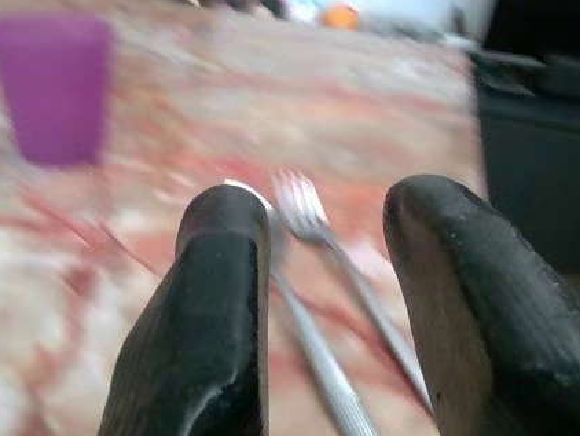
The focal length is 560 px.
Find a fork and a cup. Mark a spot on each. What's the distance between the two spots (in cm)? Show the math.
Fork: pixel (308, 198), depth: about 33.8 cm
Cup: pixel (48, 84), depth: about 31.0 cm
Difference in the image plane: about 16.0 cm
Depth difference = 33.8 - 31.0 = 2.8 cm
Total distance = sqrt(difference in the image plane^2 + depth difference^2) = sqrt(16.0^2 + 2.8^2) = 16.2 cm
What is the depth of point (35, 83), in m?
0.308
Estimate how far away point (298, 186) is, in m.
0.351
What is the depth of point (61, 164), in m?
0.343
